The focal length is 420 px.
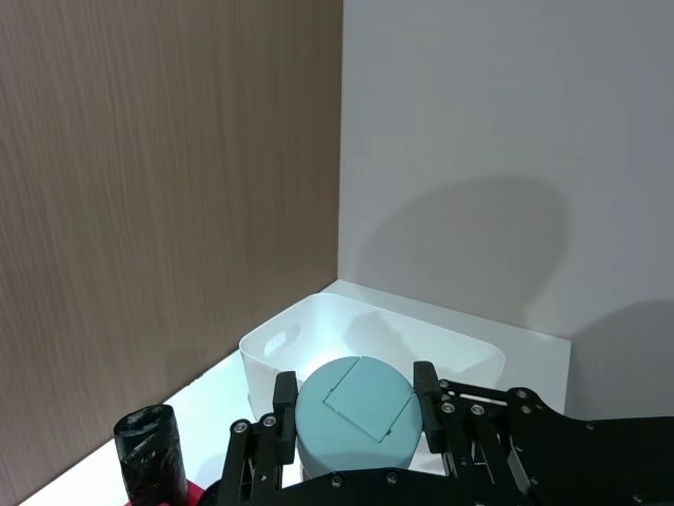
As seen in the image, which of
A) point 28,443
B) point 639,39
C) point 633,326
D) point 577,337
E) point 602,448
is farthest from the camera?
point 577,337

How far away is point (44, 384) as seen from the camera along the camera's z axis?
44.2cm

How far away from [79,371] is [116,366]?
0.046 meters

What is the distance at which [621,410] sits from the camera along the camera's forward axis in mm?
726

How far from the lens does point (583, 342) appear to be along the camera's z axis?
0.728 metres

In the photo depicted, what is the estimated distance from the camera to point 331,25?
742 mm

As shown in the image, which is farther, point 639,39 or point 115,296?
point 639,39

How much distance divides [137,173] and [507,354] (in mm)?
628

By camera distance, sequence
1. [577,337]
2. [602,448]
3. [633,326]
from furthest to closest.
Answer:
1. [577,337]
2. [633,326]
3. [602,448]

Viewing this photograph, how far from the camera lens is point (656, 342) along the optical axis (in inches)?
26.32

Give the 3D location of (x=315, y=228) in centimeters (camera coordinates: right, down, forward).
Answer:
(-4.7, -3.8, 84.2)

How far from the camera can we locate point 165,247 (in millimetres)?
541

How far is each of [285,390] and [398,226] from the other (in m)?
0.694

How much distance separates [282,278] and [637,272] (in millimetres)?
596

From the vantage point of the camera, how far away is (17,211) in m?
0.388

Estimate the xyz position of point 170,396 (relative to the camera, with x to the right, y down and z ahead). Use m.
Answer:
(-0.246, 0.218, 0.600)

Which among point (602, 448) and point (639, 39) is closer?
point (602, 448)

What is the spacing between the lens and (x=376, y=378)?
0.173m

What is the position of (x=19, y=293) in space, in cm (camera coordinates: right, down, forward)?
(-31.4, 4.6, 40.4)

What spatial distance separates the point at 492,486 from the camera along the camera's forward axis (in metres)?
0.132

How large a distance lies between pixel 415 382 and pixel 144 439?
0.851 feet

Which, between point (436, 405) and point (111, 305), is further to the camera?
point (111, 305)

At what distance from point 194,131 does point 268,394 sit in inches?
13.88
